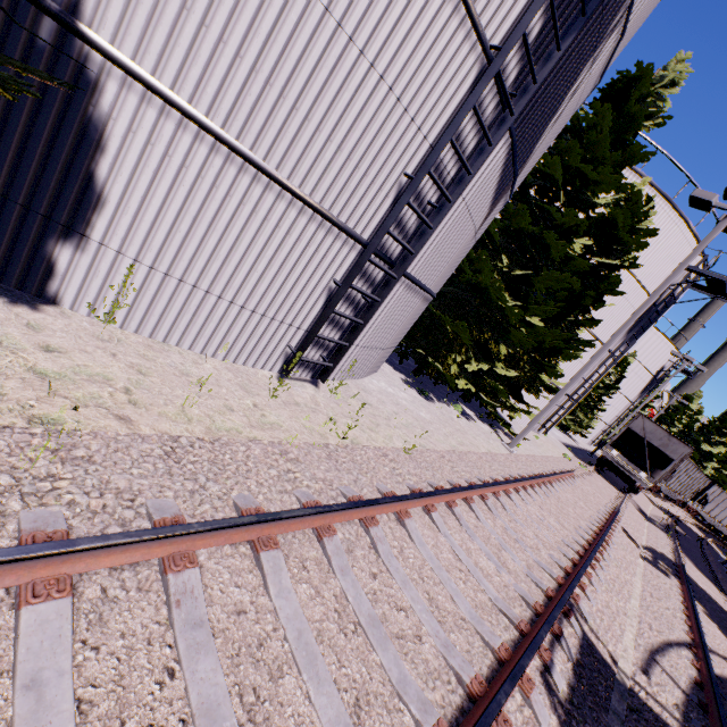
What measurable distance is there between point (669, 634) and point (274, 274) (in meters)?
10.7

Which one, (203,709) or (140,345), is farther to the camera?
(140,345)

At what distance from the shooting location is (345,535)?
159 inches

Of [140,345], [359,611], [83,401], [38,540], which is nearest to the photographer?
[38,540]

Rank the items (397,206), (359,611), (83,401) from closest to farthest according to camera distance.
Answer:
1. (359,611)
2. (83,401)
3. (397,206)

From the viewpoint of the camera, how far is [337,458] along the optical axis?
5434 mm

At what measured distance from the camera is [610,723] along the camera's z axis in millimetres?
4422

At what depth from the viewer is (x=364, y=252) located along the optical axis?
574 centimetres

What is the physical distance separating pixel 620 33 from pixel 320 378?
29.7 ft

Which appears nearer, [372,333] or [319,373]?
[319,373]

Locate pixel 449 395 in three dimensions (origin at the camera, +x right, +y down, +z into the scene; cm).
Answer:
(346, 131, 1468)

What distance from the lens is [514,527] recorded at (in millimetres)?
7191

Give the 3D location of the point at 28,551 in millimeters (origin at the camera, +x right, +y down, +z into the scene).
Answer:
(-1839, 1033, 1998)

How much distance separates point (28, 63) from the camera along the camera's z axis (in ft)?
11.3

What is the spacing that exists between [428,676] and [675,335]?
3577 inches

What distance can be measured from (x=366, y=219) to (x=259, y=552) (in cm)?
479

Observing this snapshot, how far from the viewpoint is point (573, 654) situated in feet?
15.9

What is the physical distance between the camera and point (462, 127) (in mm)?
5707

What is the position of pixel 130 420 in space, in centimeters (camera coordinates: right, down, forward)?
(-239, 59, 372)

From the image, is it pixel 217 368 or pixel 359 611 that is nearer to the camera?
pixel 359 611

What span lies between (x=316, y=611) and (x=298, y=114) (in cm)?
531

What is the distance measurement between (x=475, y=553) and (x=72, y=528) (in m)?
5.02

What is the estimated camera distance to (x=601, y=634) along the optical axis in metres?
5.95
